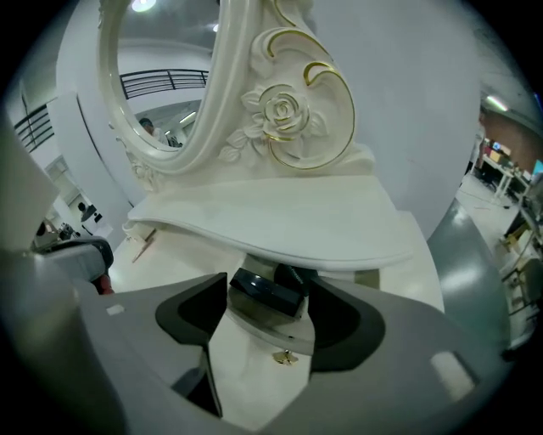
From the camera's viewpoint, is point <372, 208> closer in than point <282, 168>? Yes
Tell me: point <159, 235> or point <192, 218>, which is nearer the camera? That would be point <192, 218>.
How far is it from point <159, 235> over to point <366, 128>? Close to 54.7 cm.
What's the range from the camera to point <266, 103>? Depth: 12.6 cm.
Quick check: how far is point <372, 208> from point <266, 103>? Somewhere around 17.1 cm.
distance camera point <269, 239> I'd say 12.4 cm.
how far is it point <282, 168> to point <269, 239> Somewhere around 12.2 cm.
